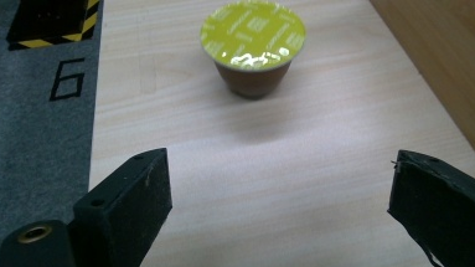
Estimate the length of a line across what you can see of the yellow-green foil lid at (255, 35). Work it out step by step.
Physical size ≈ 5.1 cm
Opposite edges: (201, 35), (304, 35)
Size in pixels = 304 - 201 = 103 px
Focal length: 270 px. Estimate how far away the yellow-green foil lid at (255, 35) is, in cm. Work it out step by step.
Depth = focal length × physical size / size in pixels = 270 × 5.1 / 103 = 13.4 cm
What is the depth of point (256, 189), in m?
0.131
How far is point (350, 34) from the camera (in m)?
0.185
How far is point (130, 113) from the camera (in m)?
0.155
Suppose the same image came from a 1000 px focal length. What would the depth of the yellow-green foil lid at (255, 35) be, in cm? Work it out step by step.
Depth = focal length × physical size / size in pixels = 1000 × 5.1 / 103 = 49.5 cm
